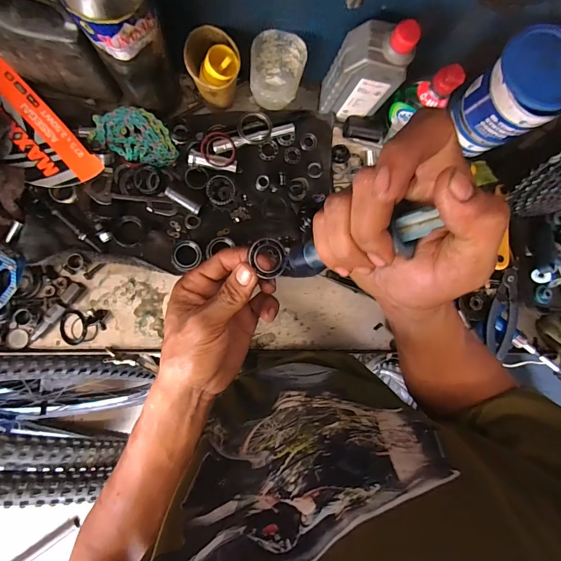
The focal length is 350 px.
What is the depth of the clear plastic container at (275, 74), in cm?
50.2
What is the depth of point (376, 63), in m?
0.436
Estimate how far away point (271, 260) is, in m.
0.271
